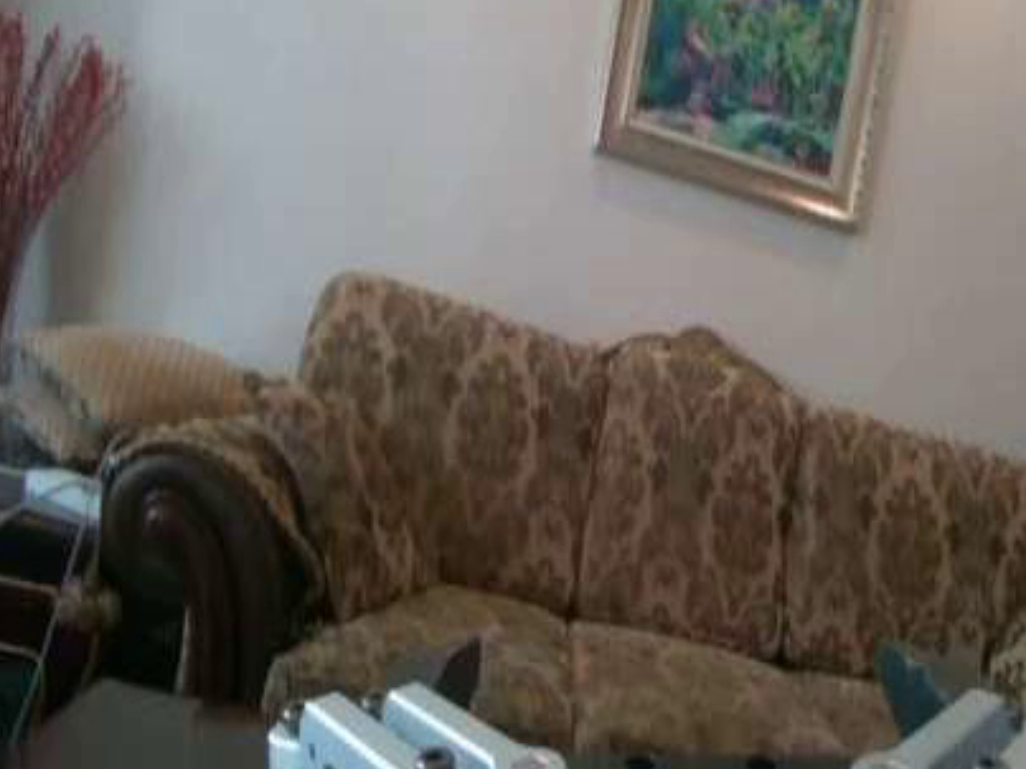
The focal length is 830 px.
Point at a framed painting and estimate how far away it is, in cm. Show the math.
Location: (745, 79)
Endpoints: (620, 21), (883, 65)
Span in the image = √((883 - 620)² + (65 - 21)²) = 267 px
Real span ≈ 78.1 cm
Distance = focal length · real span / span in the image = 830 · 78.1 / 267 = 242.8 cm
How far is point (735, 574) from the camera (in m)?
2.05
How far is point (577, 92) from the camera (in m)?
2.34
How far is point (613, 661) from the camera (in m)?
1.69
